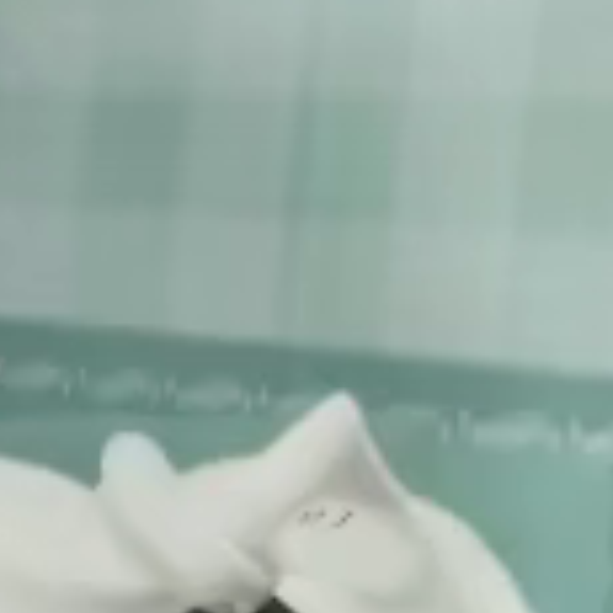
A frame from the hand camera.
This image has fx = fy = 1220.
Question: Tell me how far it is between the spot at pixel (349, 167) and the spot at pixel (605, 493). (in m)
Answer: 0.14 m

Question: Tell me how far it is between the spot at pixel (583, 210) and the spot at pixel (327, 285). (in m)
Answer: 0.09 m

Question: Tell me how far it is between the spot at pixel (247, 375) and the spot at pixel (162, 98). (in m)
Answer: 0.10 m

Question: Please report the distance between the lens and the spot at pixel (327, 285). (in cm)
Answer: 42 cm

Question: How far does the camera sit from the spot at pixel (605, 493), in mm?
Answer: 391 mm

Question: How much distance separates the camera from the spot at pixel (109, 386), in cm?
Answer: 44 cm

